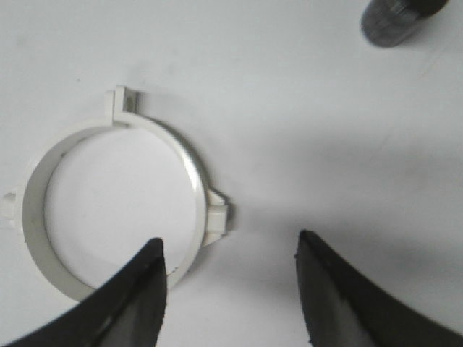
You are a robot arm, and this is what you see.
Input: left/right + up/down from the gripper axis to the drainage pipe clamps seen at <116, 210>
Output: 77 mm to the left and 38 mm down
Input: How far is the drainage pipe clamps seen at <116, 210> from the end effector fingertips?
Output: 139 mm
